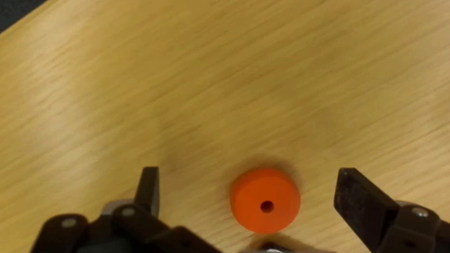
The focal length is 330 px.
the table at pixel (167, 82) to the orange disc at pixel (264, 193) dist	0.08 meters
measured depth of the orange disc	0.17 meters
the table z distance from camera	0.16 meters
